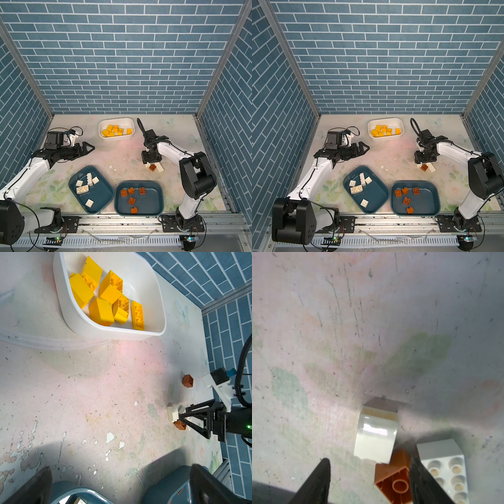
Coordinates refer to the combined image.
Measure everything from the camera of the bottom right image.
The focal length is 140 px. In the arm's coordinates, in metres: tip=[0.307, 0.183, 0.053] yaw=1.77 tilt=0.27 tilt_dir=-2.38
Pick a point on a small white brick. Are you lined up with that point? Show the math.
Small white brick: at (375, 439)
Going straight down, the gripper lands at: (369, 442)
Error right in the image ≈ 0.005 m
Error up in the image ≈ 0.002 m
Image right, in the arm's axes = (cos(yaw), sin(yaw)) = (cos(1.77), sin(1.77)) = (-0.198, 0.980)
Image up, in the arm's axes = (-sin(yaw), cos(yaw)) = (-0.980, -0.198)
Move = error right · image right + error up · image up = 0.005 · (-0.198, 0.980) + 0.002 · (-0.980, -0.198) = (-0.003, 0.005) m
New position = tip + move = (0.307, 0.183) + (-0.003, 0.005) = (0.304, 0.188) m
Length of the move = √((-0.003)² + 0.005²) = 0.006 m
Lined up (within 0.02 m)? 0.006 < 0.02, so yes
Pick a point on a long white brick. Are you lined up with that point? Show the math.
Long white brick: at (446, 468)
Going straight down, the gripper lands at: (369, 442)
Error right in the image ≈ 0.060 m
Error up in the image ≈ -0.014 m
Image right, in the arm's axes = (cos(yaw), sin(yaw)) = (cos(1.77), sin(1.77)) = (-0.198, 0.980)
Image up, in the arm's axes = (-sin(yaw), cos(yaw)) = (-0.980, -0.198)
Move = error right · image right + error up · image up = 0.060 · (-0.198, 0.980) + (-0.014) · (-0.980, -0.198) = (0.002, 0.062) m
New position = tip + move = (0.307, 0.183) + (0.002, 0.062) = (0.309, 0.245) m
Length of the move = √(0.002² + 0.062²) = 0.062 m
Lined up (within 0.02 m)? 0.062 ≥ 0.02, so no
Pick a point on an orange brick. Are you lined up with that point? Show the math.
Orange brick: at (393, 479)
Going straight down, the gripper lands at: (369, 442)
Error right in the image ≈ 0.021 m
Error up in the image ≈ -0.027 m
Image right, in the arm's axes = (cos(yaw), sin(yaw)) = (cos(1.77), sin(1.77)) = (-0.198, 0.980)
Image up, in the arm's axes = (-sin(yaw), cos(yaw)) = (-0.980, -0.198)
Move = error right · image right + error up · image up = 0.021 · (-0.198, 0.980) + (-0.027) · (-0.980, -0.198) = (0.022, 0.026) m
New position = tip + move = (0.307, 0.183) + (0.022, 0.026) = (0.329, 0.209) m
Length of the move = √(0.022² + 0.026²) = 0.034 m
Lined up (within 0.02 m)? 0.034 ≥ 0.02, so no
